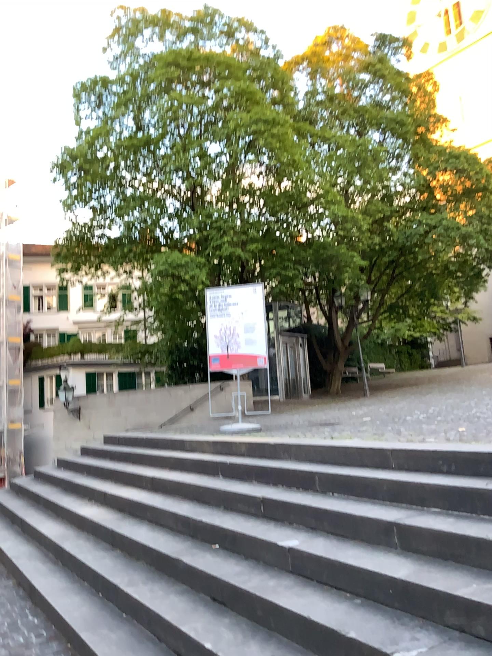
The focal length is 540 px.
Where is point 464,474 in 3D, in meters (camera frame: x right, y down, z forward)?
(1.31, 0.91, 3.25)

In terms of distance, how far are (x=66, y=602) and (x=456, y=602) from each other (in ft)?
8.84

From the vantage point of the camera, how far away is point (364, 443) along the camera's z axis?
4.15 metres

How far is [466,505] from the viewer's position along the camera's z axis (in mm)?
2865

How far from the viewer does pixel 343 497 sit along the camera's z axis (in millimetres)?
3484

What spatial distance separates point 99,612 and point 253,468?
1.67 m

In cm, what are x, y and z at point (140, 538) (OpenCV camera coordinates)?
(-79, 165, 415)

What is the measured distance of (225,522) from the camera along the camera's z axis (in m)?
3.79

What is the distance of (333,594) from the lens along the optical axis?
2.65 meters

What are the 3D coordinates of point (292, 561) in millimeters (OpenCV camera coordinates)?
(265, 1348, 3055)

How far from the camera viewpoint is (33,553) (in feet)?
15.8

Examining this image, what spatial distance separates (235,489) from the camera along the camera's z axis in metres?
4.36

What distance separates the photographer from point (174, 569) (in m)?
3.60

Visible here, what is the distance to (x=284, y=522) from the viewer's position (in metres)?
3.62
